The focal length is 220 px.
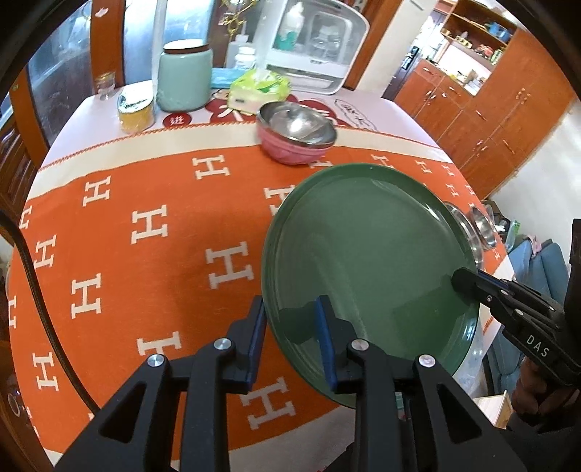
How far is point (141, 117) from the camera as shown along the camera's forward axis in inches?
10.44

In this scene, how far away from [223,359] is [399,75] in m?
3.337

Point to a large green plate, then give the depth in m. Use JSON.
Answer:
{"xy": [367, 261], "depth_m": 0.146}

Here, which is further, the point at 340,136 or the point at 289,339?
the point at 340,136

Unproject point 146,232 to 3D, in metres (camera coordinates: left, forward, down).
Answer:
(0.161, 0.216, -0.015)

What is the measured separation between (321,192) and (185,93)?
13.89 inches

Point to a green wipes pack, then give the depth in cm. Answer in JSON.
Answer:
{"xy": [260, 89], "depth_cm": 33.6}

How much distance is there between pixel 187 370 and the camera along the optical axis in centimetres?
6.7

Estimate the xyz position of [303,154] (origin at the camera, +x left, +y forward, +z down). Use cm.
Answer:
(-1.9, 28.6, -12.5)

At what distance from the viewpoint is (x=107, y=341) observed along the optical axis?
0.151 meters

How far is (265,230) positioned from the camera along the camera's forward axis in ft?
0.861

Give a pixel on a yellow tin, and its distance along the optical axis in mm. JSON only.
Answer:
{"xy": [136, 109], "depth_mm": 250}

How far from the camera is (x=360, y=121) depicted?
1.663ft

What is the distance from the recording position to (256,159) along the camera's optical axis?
12.48 inches

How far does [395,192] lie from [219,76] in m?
0.476

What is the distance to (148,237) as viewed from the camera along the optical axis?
0.215 meters

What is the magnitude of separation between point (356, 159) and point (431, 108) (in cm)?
202.3

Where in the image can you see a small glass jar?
(105,85)

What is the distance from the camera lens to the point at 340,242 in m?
0.146

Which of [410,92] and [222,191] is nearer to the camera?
[222,191]

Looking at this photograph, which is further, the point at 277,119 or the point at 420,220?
the point at 277,119

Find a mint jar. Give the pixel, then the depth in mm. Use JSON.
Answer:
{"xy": [185, 80], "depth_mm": 280}
